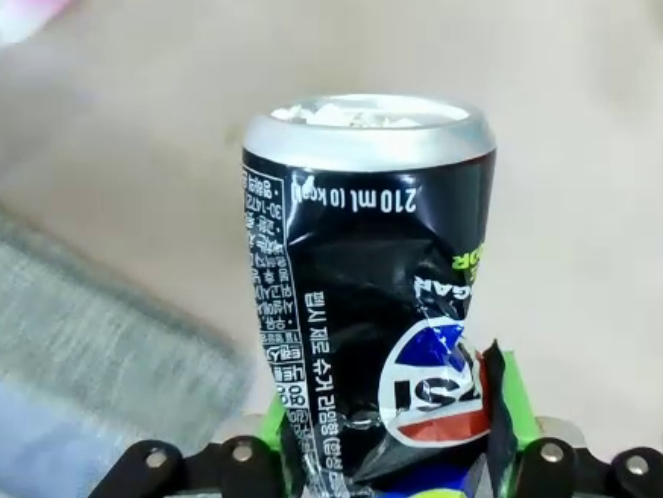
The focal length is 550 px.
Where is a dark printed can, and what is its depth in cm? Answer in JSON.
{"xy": [369, 187], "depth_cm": 9.7}
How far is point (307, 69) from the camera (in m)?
0.209
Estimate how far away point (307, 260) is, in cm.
10.5
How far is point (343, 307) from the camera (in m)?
0.107
